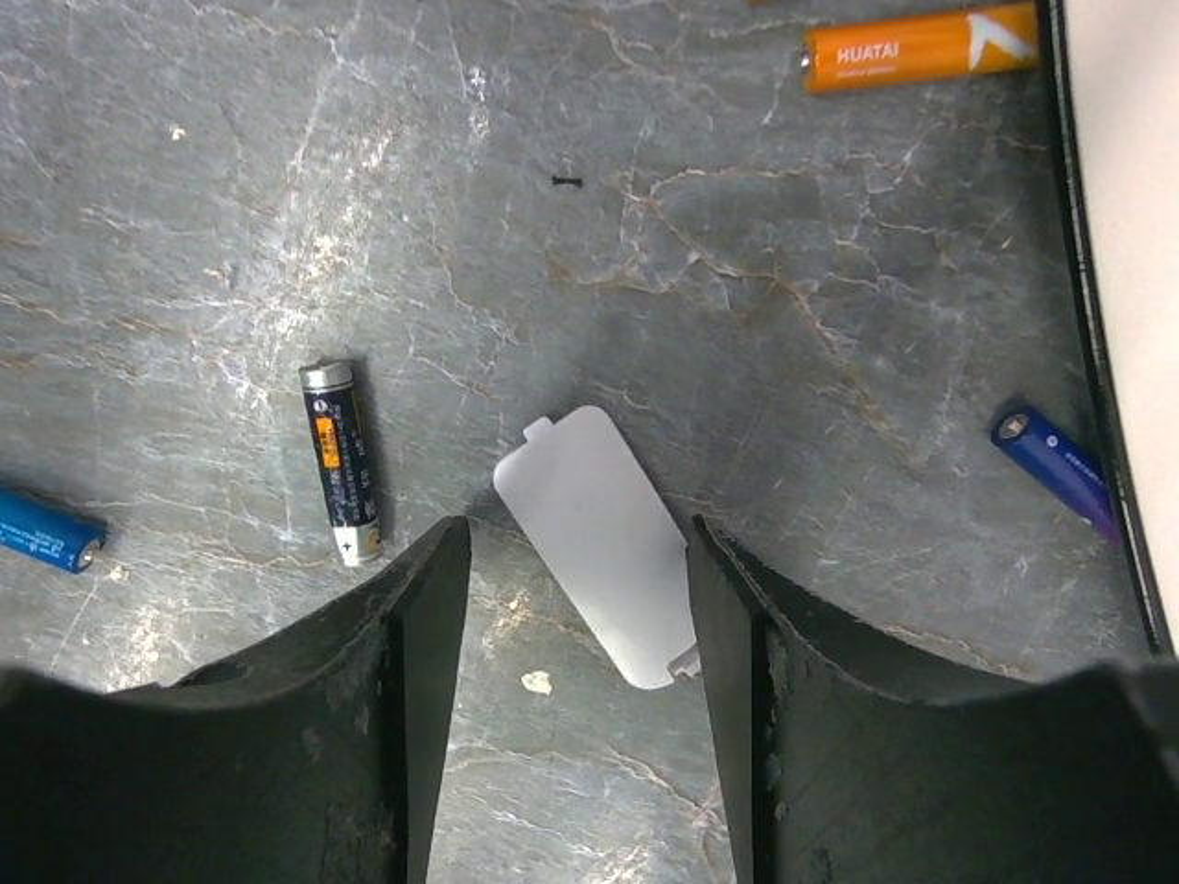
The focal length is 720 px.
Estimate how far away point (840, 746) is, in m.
0.062
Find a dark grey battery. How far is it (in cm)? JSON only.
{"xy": [328, 387], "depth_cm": 13.9}
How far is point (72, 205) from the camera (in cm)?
13.8
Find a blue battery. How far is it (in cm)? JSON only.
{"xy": [34, 529], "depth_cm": 14.9}
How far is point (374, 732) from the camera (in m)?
0.080
